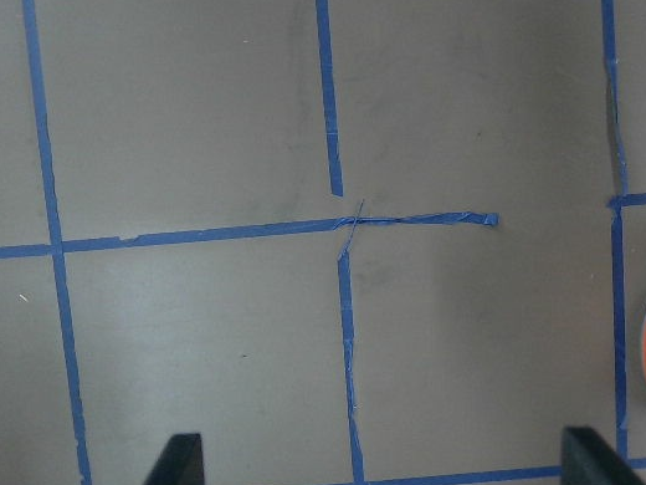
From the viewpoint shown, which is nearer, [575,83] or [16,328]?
[575,83]

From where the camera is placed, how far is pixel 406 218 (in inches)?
19.44

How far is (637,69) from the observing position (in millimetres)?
476

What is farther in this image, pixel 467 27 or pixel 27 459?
pixel 27 459

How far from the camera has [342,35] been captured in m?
0.478

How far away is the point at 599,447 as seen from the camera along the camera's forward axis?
131mm

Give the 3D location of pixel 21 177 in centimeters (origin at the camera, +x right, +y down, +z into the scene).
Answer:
(-25.7, -5.6, 49.6)

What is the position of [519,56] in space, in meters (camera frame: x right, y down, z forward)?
(0.165, -0.155, 0.477)

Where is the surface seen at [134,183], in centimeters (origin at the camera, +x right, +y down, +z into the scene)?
(-16.0, -5.0, 49.5)

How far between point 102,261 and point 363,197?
0.761 ft

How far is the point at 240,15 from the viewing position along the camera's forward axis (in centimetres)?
47.8

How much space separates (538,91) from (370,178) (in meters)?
0.158

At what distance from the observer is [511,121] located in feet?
1.585

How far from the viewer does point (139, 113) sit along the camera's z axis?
488mm

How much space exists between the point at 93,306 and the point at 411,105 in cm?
32.4

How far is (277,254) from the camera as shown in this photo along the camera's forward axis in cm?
49.9

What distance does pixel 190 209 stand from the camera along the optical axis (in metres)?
0.496

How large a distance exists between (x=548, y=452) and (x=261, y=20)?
17.76 inches

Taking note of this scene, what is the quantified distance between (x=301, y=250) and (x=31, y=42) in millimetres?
284

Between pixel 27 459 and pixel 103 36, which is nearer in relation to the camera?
pixel 103 36

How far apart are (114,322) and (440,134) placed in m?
0.324
